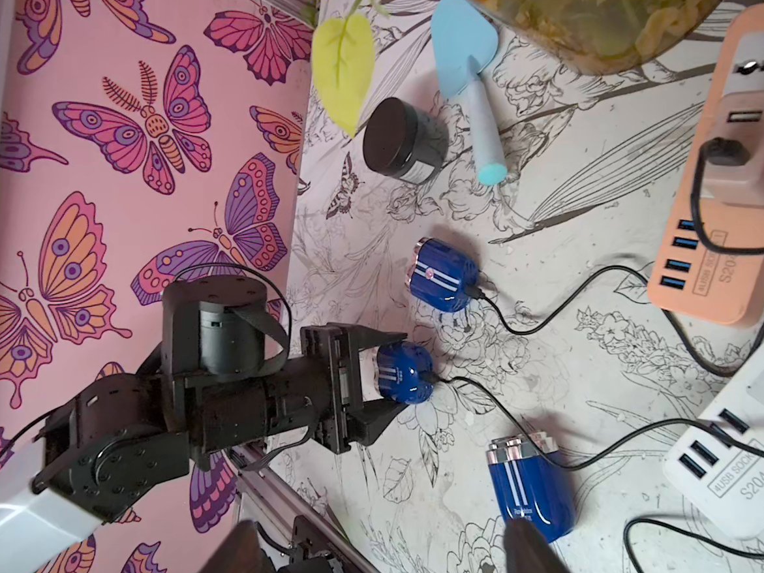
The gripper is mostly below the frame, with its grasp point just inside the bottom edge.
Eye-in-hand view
Distance of the white power strip at 740,489 from the lens? 0.221 metres.
Need the left-right offset of the white power strip at 740,489 wrt the fingertips. Right by 0.181 metres.
